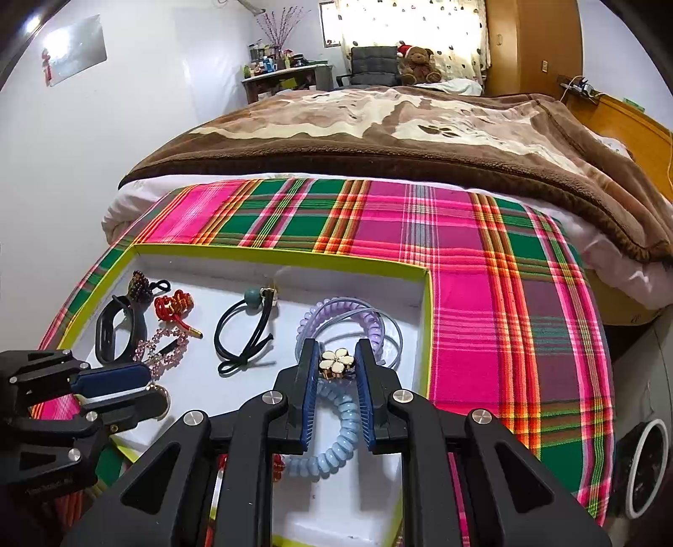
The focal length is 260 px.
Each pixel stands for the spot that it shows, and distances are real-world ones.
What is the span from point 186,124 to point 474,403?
80.16 inches

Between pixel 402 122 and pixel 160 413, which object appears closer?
pixel 160 413

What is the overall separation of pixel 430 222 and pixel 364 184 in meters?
0.095

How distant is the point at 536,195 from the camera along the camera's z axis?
29.7 cm

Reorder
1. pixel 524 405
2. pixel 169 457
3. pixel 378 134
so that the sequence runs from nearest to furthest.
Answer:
1. pixel 169 457
2. pixel 524 405
3. pixel 378 134

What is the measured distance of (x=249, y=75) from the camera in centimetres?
172.4

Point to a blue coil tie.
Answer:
[343, 425]

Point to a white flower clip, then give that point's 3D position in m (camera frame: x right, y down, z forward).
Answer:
[337, 363], at (0.001, 0.038, 0.117)

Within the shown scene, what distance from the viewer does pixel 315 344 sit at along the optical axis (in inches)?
4.50

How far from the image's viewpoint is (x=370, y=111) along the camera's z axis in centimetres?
79.5

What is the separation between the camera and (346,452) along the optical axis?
10.4 cm

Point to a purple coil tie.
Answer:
(337, 314)

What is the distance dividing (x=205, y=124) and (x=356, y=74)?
68.56 inches

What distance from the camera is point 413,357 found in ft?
0.459

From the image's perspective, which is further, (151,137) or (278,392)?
(151,137)

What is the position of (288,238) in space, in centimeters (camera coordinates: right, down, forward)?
(-4.1, -3.9, 22.6)

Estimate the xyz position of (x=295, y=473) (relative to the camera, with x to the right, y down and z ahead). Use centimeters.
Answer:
(-1.9, 9.1, 9.8)

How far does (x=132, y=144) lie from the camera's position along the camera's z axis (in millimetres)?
996

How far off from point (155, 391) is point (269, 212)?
20.5 centimetres

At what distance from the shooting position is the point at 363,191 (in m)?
0.264
